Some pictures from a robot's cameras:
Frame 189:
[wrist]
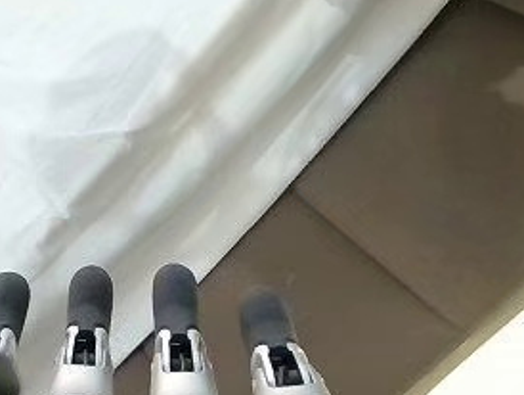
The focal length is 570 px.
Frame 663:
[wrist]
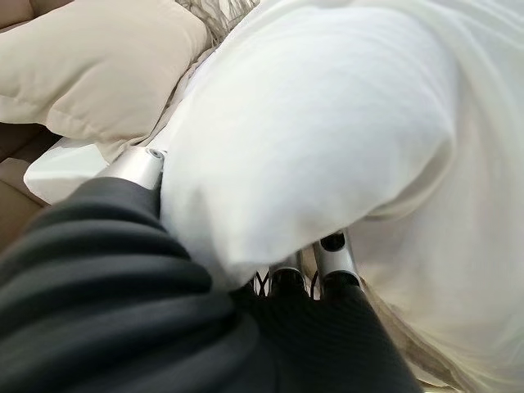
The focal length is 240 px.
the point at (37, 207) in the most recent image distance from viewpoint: 0.52 meters.
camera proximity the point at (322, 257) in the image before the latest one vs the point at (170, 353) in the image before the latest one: The point at (170, 353) in the image before the latest one.
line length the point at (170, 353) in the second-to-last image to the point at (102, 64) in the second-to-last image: 0.37 meters.
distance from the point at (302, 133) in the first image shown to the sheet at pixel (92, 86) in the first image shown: 0.18 meters.
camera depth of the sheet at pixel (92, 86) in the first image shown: 0.46 meters.
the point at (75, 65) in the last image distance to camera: 0.46 meters.
